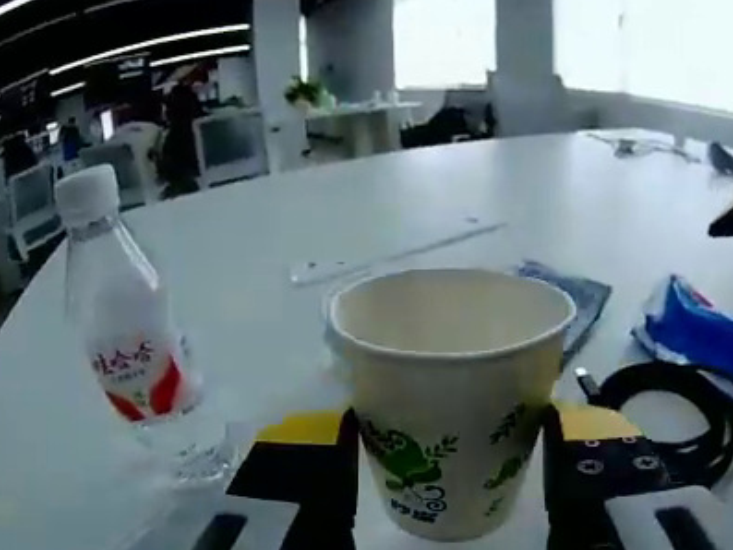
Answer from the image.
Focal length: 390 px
point <246, 536> distance from viewpoint: 6 centimetres
nearer the camera, point <514, 418> or point <672, 467>: point <514, 418>
point <394, 336> camera range: 13 centimetres
Euclidean distance point <246, 536> to point <359, 115>: 394 centimetres
point <252, 58> depth estimate: 499 centimetres
point <359, 115>/point <510, 0> closer to camera: point <510, 0>
